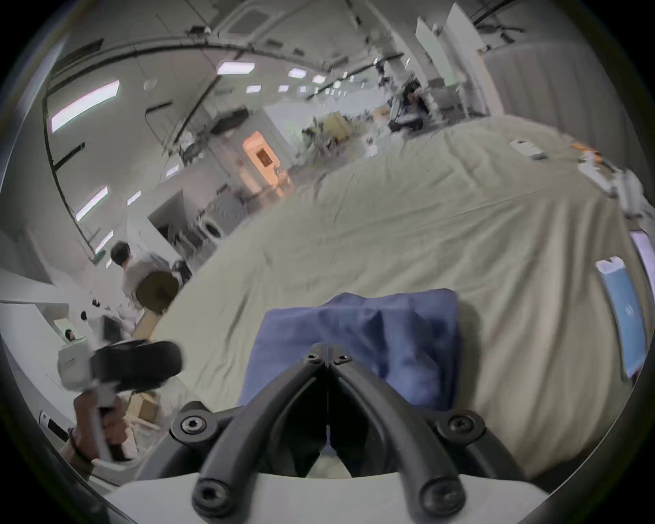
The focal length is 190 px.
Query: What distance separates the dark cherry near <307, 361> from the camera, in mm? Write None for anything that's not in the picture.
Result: None
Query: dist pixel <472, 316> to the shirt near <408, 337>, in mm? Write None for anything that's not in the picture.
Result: 88mm.
